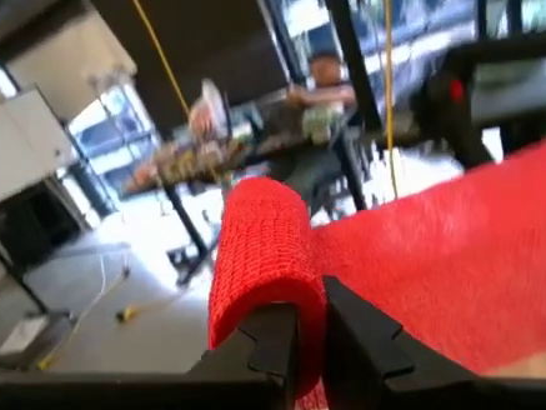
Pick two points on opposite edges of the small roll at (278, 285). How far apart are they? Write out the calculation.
Actual size ≈ 2.6 cm
Endpoints: (214, 282), (323, 288)
Size in pixels = √((323 - 214)² + (288 - 282)²) = 109 px
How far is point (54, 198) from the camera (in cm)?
492.9
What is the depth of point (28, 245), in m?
4.71
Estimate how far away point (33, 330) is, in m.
3.31
